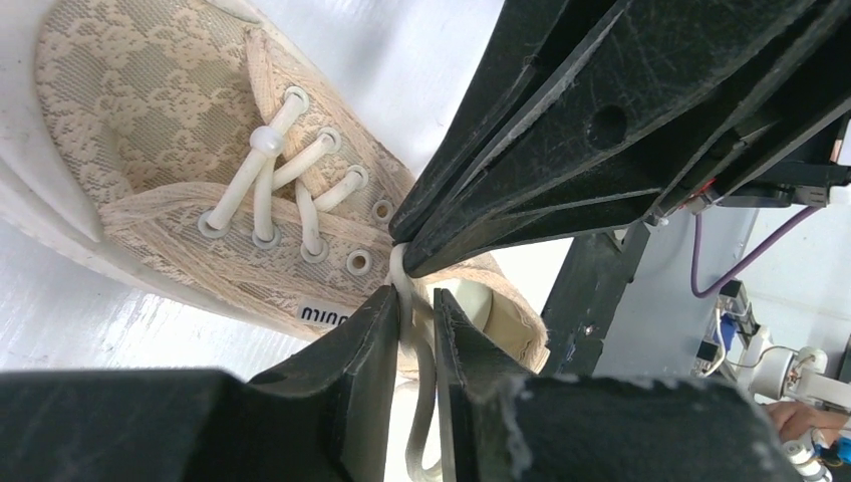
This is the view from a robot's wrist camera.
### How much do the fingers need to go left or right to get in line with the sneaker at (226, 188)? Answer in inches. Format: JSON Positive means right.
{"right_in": -2.2}

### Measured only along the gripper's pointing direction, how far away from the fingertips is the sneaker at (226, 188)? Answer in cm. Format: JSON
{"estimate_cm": 1.2}

